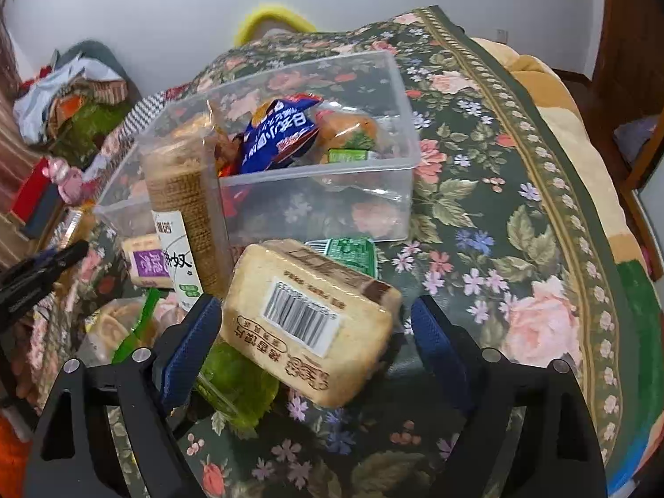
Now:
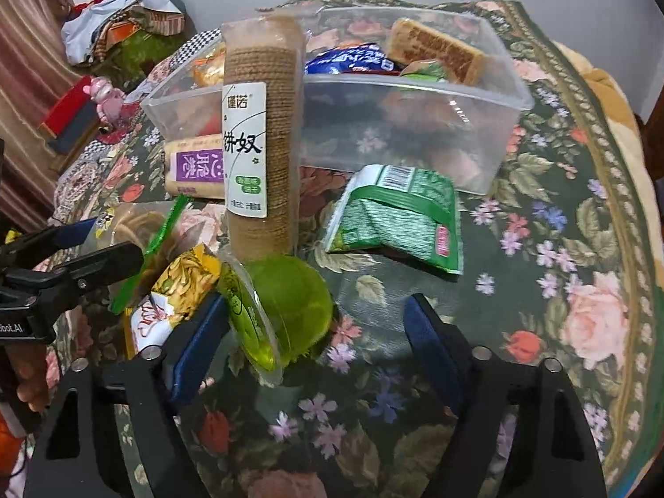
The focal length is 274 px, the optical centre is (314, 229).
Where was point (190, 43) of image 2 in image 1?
[134, 112]
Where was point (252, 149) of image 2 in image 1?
[184, 265]
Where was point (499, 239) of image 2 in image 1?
[422, 282]
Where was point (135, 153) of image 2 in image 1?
[101, 245]
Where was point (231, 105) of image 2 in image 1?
[160, 230]
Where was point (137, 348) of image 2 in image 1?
hidden
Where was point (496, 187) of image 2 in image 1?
[417, 227]
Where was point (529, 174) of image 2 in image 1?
[451, 202]
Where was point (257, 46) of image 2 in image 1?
[168, 178]
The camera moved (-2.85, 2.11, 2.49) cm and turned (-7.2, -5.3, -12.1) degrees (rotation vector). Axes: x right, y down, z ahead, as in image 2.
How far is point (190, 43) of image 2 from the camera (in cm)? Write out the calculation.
In image 1: (134, 112)
Lens distortion: too large to triangulate
Estimated depth ≈ 73.0 cm
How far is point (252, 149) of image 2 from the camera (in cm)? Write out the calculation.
In image 1: (184, 265)
Lens distortion: too large to triangulate
Estimated depth ≈ 10.7 cm
